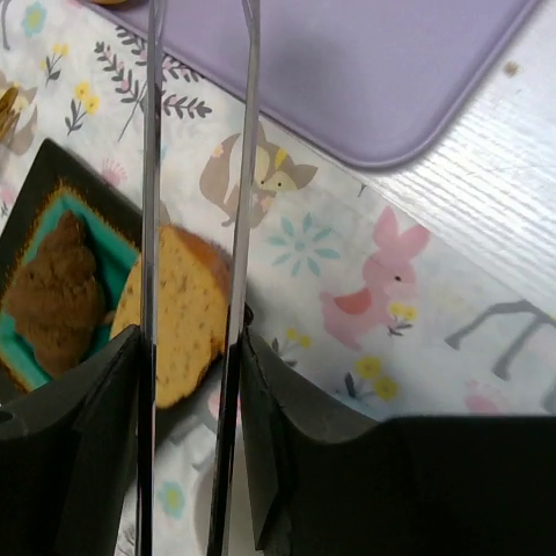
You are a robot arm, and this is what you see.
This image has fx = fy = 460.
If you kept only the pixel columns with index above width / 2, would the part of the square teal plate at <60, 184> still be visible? no
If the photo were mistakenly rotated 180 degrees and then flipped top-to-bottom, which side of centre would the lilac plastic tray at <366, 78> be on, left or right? left
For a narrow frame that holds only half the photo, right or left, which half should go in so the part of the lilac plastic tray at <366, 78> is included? right
